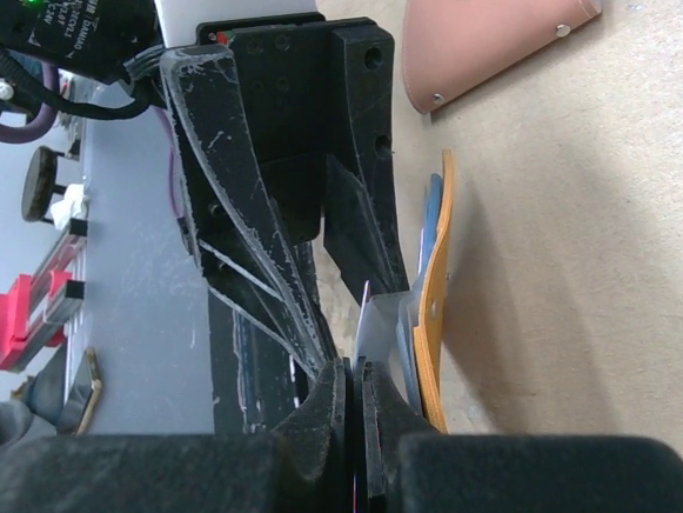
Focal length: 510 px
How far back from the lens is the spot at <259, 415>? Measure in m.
Around 0.382m.
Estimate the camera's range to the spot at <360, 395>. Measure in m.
Around 0.113m.
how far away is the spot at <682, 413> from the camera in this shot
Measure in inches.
Around 7.0in.
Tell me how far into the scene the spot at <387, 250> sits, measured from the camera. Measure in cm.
Around 19.3cm.
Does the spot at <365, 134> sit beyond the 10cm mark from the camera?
Yep.
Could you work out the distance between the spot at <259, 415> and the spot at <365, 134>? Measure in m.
Around 0.261m.
